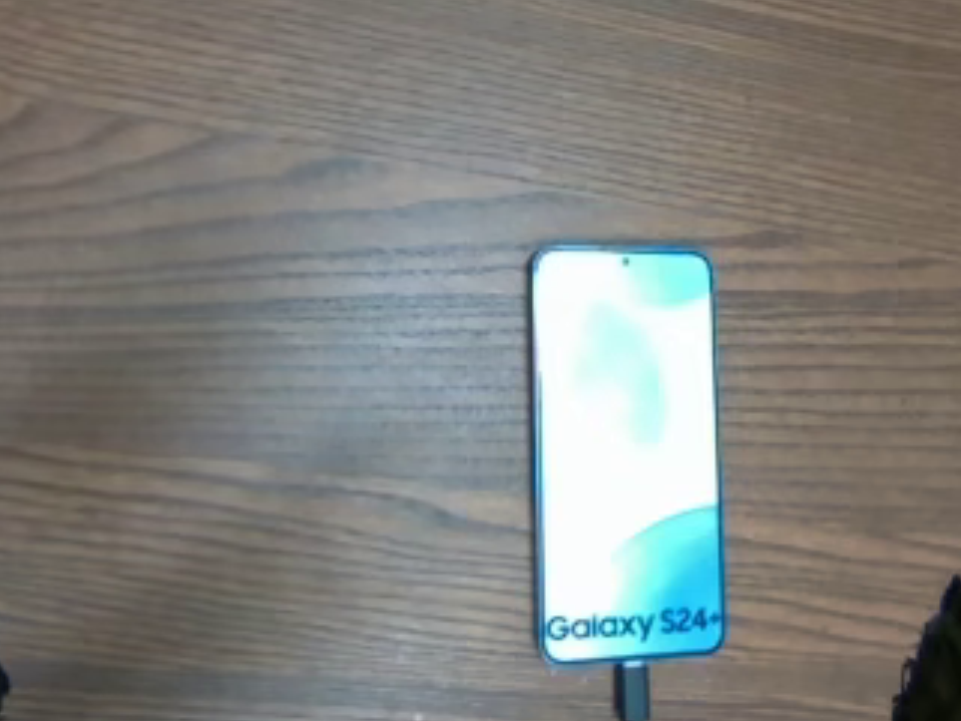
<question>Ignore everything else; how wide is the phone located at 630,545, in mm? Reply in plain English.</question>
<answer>A gripper closing on the phone located at 630,545 needs an opening of about 72 mm.</answer>
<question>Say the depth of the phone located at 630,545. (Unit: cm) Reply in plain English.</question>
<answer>From where the picture was taken, the phone located at 630,545 is about 37.1 cm away.</answer>
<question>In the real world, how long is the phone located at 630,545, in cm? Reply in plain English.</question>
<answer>The estimated length of the phone located at 630,545 is 15.6 cm.</answer>
